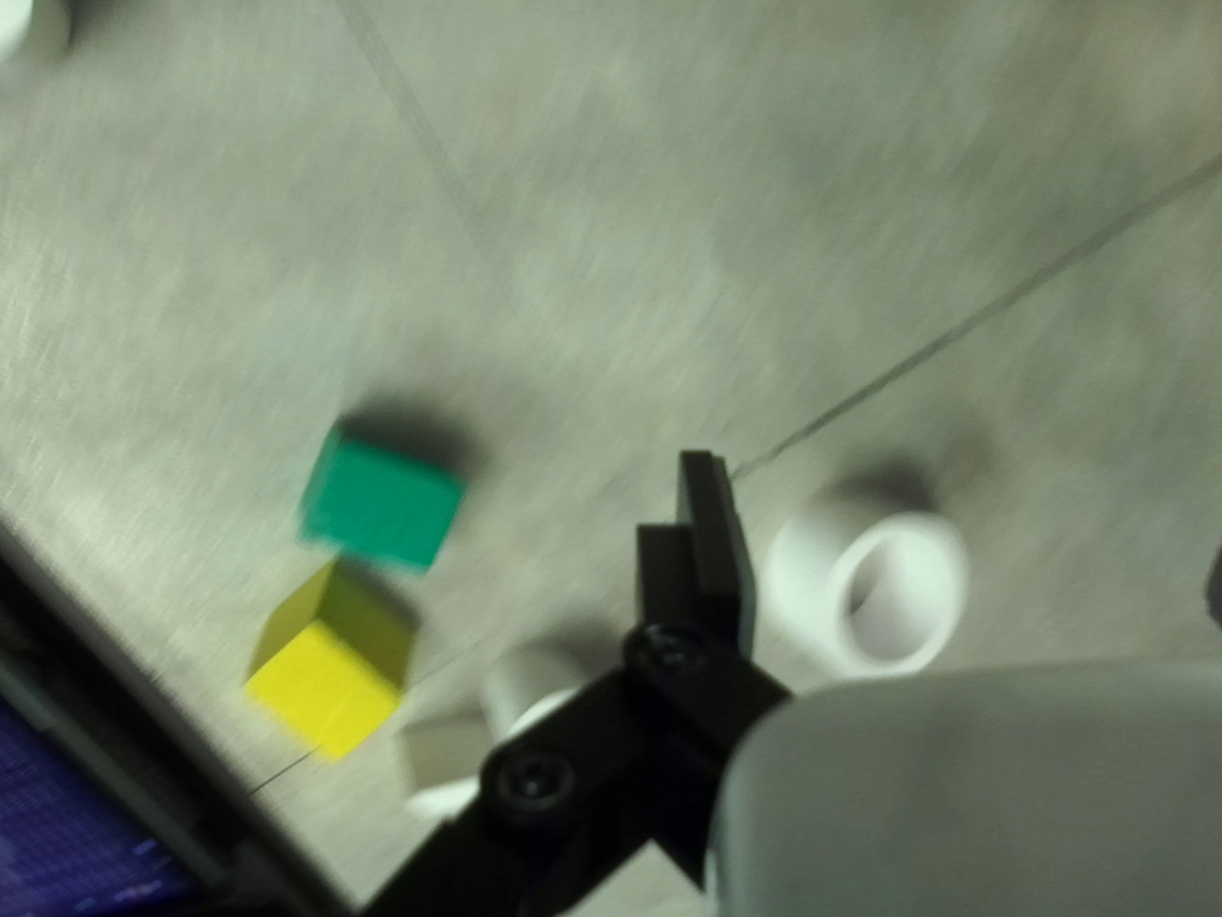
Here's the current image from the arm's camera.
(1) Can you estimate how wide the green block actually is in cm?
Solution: 4.4 centimeters
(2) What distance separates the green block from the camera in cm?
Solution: 27.2 centimeters
